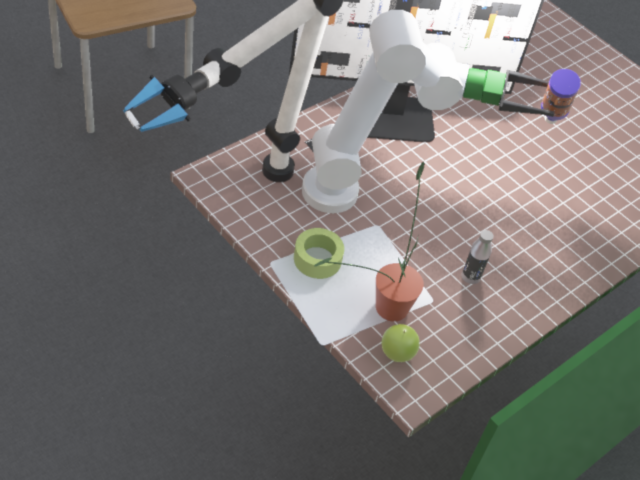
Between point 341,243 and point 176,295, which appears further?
point 176,295

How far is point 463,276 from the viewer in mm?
2369

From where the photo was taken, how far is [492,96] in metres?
2.33

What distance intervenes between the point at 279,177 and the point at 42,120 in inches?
60.47

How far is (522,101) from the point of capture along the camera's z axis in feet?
9.26

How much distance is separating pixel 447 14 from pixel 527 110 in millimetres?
324

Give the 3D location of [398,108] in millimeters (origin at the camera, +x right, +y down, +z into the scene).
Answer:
(211, -353, 2688)

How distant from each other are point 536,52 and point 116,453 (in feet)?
5.57

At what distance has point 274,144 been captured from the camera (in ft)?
7.94

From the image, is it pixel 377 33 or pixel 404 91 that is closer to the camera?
pixel 377 33

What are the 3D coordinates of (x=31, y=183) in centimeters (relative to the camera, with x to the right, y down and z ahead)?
(-100.3, -19.6, 347.8)

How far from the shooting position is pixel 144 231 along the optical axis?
3400mm

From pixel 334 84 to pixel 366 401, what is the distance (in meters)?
1.46

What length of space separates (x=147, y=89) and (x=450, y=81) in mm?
694

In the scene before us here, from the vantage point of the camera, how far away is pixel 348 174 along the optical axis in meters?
2.37

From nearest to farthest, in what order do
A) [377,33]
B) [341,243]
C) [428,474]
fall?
1. [377,33]
2. [341,243]
3. [428,474]

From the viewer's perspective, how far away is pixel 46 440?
2.86 meters

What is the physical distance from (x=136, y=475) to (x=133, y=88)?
64.09 inches

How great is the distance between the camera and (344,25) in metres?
2.46

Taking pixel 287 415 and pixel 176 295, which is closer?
pixel 287 415

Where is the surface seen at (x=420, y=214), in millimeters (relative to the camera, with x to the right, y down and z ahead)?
(250, -64, 2493)

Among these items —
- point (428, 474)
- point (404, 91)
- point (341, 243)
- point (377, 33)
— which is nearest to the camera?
point (377, 33)

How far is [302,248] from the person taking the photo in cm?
231.2
